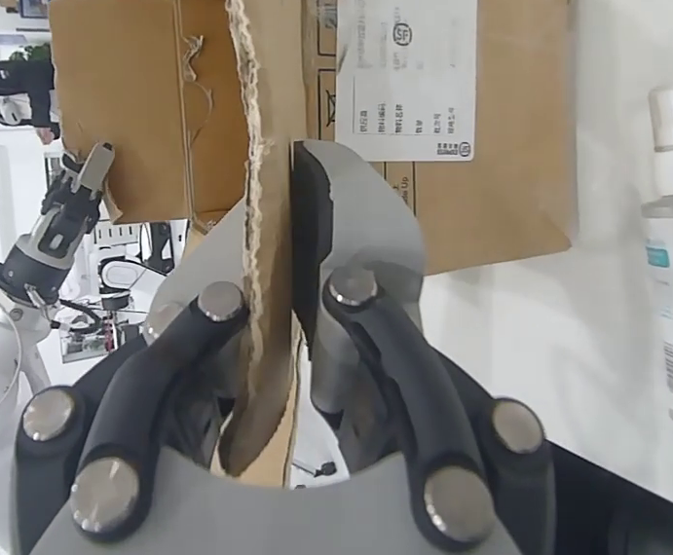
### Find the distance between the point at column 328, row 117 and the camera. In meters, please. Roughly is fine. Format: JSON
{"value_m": 0.17}

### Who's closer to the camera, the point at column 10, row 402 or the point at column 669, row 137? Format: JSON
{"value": "point at column 669, row 137"}

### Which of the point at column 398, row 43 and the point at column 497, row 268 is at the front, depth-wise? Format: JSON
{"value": "point at column 398, row 43"}

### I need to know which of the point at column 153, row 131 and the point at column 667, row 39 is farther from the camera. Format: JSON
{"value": "point at column 153, row 131"}

